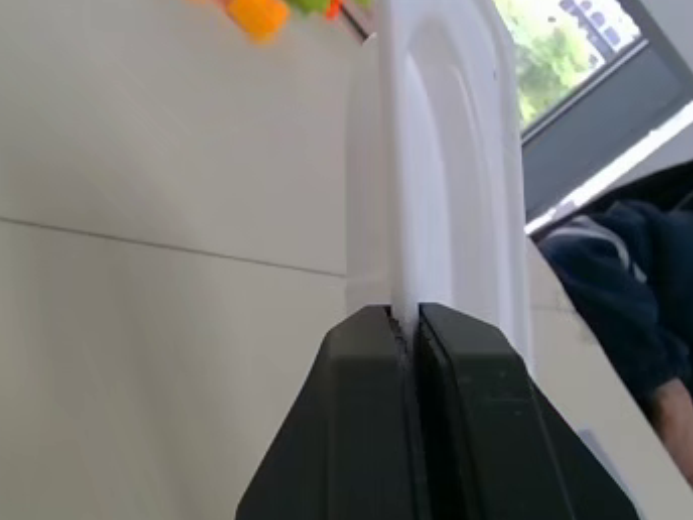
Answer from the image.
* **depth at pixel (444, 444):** 7 cm
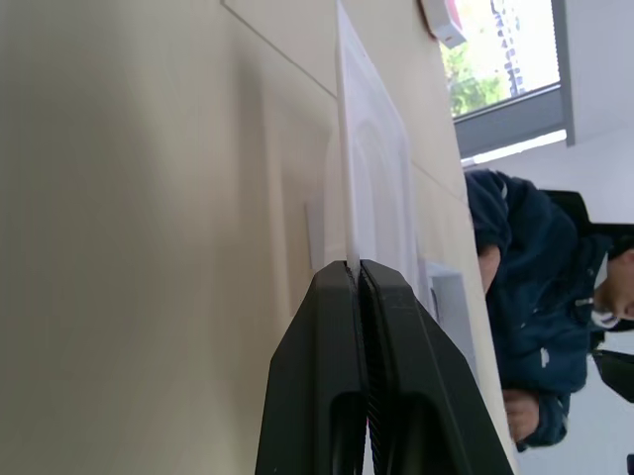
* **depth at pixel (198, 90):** 14 cm
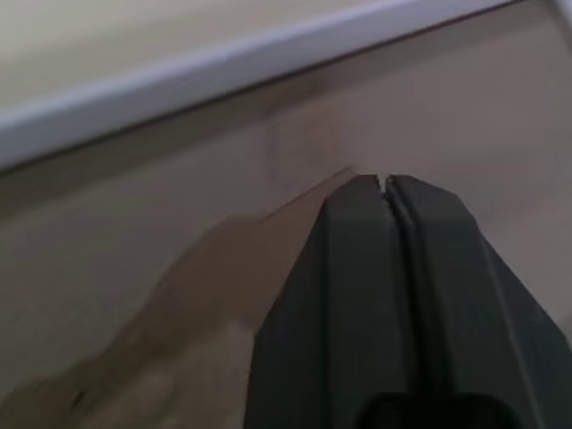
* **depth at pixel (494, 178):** 14 cm
